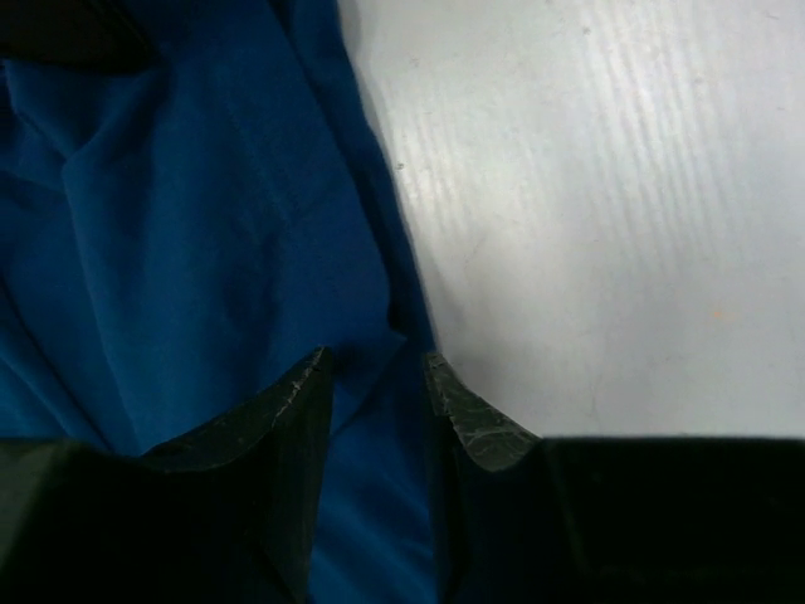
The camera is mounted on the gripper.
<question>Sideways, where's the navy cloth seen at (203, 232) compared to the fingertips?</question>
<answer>2.1 inches left</answer>
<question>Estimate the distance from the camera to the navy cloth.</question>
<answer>5.9 inches</answer>
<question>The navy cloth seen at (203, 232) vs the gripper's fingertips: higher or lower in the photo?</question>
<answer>higher</answer>
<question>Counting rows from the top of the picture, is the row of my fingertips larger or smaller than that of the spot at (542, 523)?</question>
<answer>smaller</answer>
